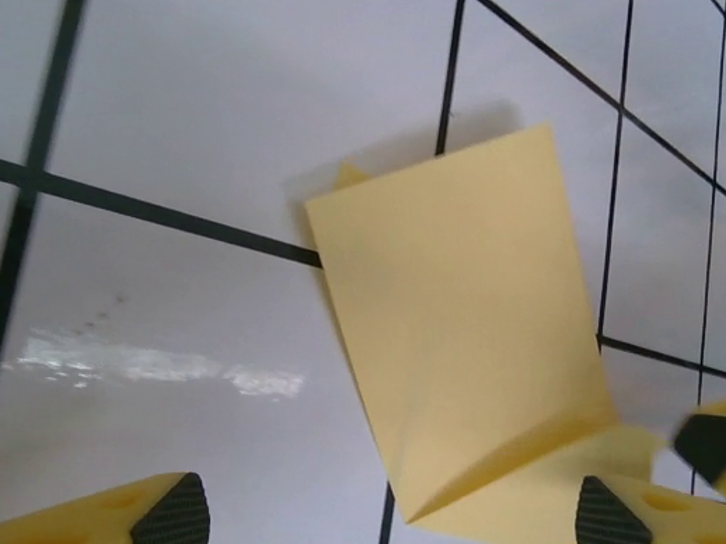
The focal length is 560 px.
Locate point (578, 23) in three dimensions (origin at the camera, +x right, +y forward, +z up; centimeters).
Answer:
(8.5, 21.9, 9.8)

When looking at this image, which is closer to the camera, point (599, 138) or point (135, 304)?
point (135, 304)

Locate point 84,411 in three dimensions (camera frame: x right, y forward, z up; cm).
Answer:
(-5.5, 10.9, -2.7)

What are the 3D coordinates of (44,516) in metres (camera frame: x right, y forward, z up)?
(-0.043, 0.074, -0.033)

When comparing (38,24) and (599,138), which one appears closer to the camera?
(38,24)

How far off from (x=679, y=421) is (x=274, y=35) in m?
0.249

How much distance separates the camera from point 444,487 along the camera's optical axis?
0.537 ft

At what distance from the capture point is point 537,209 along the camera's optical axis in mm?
190

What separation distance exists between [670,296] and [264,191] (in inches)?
8.39

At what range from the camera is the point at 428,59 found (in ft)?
0.555

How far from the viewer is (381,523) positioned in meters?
0.150

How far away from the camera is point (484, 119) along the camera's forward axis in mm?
183

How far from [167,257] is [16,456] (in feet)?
0.153

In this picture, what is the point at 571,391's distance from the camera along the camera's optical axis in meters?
0.200

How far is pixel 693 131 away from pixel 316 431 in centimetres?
25.5

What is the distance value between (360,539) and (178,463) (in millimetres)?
57

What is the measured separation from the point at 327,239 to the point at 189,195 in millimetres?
36

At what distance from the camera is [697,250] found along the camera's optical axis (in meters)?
0.277

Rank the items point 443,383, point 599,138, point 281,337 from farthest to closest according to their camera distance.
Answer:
1. point 599,138
2. point 443,383
3. point 281,337

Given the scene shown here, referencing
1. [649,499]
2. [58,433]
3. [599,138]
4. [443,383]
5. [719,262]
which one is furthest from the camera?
[719,262]

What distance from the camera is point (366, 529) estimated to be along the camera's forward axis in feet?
0.483

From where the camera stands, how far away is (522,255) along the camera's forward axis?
0.186 m

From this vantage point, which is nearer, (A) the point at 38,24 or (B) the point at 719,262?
(A) the point at 38,24
